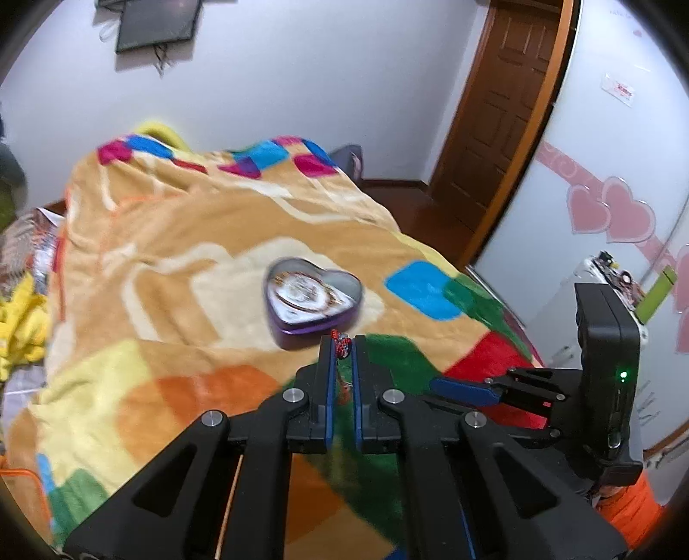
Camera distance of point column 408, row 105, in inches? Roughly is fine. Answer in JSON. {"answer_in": 62}
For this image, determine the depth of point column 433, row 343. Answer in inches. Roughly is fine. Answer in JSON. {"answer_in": 10}
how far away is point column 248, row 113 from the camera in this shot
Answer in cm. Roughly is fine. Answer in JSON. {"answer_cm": 115}
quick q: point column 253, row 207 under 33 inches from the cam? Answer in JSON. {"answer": true}
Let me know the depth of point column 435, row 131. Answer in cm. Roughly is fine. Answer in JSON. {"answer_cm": 185}
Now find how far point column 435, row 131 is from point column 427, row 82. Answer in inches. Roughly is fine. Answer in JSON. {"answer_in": 18}
